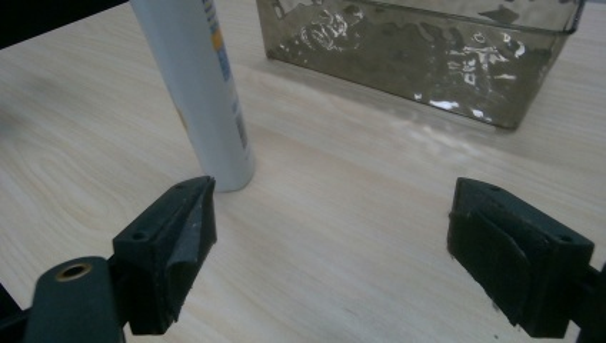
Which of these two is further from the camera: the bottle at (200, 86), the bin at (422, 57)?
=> The bin.
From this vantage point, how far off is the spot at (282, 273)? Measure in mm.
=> Roughly 174mm.
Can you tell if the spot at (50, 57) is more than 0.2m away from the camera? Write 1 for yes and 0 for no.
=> 1
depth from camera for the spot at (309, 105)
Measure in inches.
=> Its depth is about 11.1in.
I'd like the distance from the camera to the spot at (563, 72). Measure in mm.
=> 290mm from the camera.
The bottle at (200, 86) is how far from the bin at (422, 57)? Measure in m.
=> About 0.170m apart.
